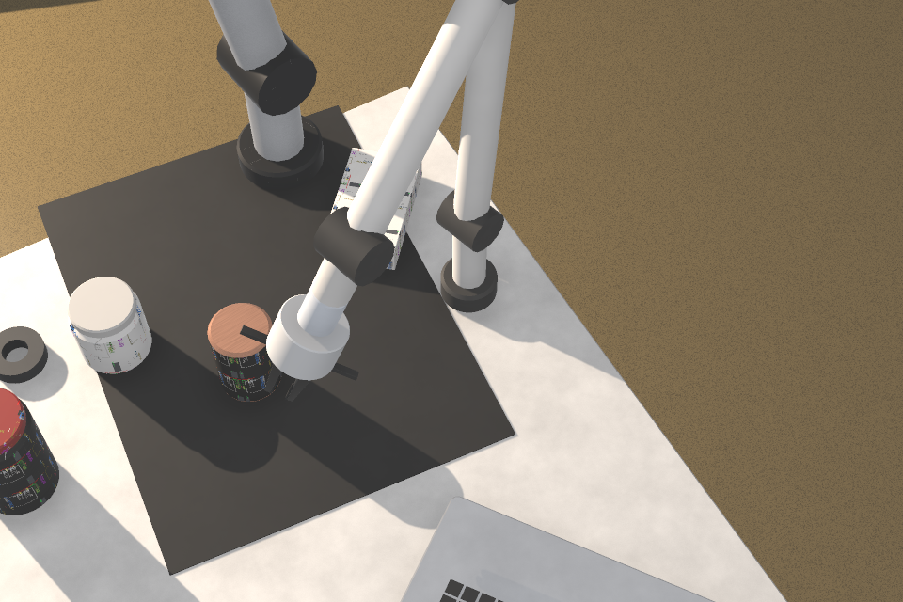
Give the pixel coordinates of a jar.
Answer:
[109, 324]

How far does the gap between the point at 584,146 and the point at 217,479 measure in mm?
1417

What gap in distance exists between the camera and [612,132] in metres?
2.796

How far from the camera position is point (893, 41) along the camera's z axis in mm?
2935

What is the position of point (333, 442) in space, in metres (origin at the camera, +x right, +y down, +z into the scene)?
(-0.138, 0.166, 1.598)

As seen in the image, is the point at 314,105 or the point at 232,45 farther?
the point at 314,105

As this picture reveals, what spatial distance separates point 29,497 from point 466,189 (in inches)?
23.41

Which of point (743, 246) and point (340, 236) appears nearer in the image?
point (340, 236)

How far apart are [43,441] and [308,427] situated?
0.983 feet

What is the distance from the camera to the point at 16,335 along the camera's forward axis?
1658 millimetres

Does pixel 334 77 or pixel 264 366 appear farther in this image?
pixel 334 77

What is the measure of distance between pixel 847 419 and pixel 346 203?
3.715ft

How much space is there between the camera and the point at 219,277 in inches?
67.98

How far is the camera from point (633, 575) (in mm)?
1497

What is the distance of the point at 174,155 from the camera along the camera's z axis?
2.761 m

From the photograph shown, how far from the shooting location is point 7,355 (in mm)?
1664

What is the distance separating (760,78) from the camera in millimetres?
2877

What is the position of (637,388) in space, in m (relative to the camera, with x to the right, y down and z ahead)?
(0.335, 0.157, 2.465)
